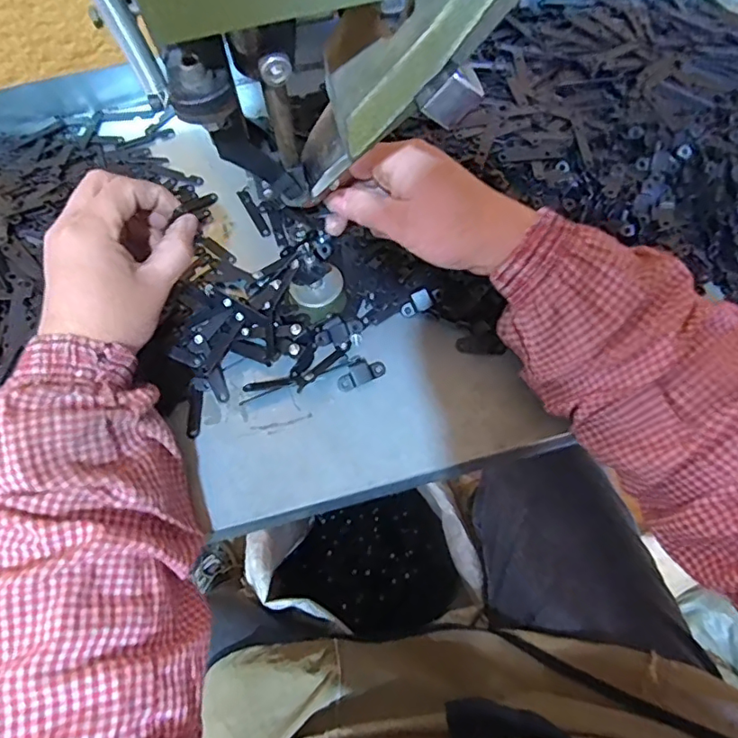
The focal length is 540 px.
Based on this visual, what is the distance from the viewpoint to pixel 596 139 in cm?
44.5

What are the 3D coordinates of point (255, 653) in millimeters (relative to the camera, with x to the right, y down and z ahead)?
(-121, 303, 573)

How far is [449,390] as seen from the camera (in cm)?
37.8

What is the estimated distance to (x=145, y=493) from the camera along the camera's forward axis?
0.948 feet

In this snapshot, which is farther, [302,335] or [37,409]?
[302,335]

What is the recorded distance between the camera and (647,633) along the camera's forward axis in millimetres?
485

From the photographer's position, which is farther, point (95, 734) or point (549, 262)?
point (549, 262)

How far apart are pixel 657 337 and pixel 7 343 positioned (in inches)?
16.09

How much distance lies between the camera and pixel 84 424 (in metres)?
0.281

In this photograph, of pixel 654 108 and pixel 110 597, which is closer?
pixel 110 597

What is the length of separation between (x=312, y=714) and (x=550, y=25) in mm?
682

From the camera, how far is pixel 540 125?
0.446 meters

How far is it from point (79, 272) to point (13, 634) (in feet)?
0.599

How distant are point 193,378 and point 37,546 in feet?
0.489

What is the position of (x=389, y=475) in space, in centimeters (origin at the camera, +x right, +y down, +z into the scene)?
(1.3, 7.0, 35.6)

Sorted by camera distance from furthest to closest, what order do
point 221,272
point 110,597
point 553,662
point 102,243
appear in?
1. point 553,662
2. point 221,272
3. point 102,243
4. point 110,597

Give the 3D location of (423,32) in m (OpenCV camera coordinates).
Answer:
(0.021, -0.128, 0.208)

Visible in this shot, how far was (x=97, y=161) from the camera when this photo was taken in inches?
18.42

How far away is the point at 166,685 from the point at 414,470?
7.16 inches

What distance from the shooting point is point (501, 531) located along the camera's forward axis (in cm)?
57.1

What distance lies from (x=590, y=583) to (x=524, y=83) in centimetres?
45.0

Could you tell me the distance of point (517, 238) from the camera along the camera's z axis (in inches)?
12.09

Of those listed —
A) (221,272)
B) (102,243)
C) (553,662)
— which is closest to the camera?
(102,243)
